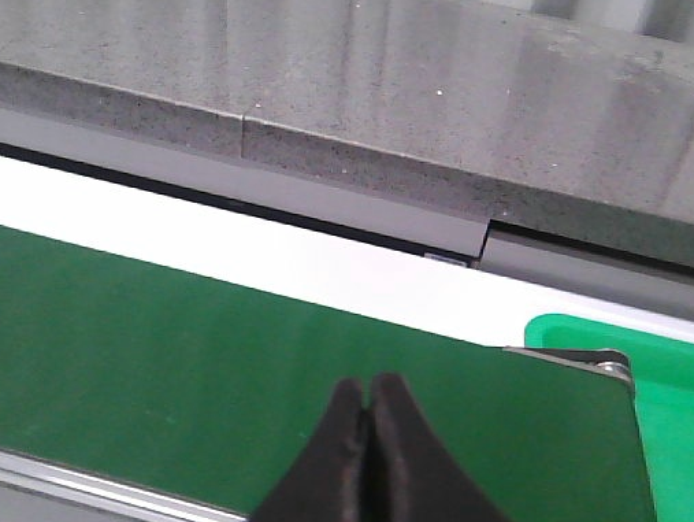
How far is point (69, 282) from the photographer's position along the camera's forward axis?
1.314 ft

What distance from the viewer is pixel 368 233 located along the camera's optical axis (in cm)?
61.4

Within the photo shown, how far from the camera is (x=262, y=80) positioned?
63.7 centimetres

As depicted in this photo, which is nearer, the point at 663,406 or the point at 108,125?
the point at 663,406

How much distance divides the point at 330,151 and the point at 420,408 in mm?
271

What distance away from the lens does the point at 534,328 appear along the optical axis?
498 millimetres

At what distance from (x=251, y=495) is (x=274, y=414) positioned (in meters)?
0.047

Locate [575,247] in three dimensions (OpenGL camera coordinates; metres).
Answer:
(0.201, 0.012, -0.588)

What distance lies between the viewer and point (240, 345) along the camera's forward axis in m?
0.378

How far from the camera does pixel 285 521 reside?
7.4cm

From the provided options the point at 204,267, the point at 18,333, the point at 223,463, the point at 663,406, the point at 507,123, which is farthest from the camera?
the point at 507,123

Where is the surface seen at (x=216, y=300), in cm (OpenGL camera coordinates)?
(-7.8, -2.4, -40.6)

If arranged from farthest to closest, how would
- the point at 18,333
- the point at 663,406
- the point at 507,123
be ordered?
the point at 507,123, the point at 663,406, the point at 18,333

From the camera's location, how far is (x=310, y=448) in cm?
8.9

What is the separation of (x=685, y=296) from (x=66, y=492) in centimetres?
50.5

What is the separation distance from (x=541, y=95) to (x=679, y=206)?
0.779 ft

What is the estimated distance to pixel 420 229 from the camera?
59.9cm

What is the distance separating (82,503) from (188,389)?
68mm

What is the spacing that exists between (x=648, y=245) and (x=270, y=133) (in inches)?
12.82

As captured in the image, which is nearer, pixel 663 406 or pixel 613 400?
pixel 613 400

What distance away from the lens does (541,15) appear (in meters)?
1.049

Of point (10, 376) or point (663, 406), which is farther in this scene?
point (663, 406)

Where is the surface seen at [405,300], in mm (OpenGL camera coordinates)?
(48, -33, -552)
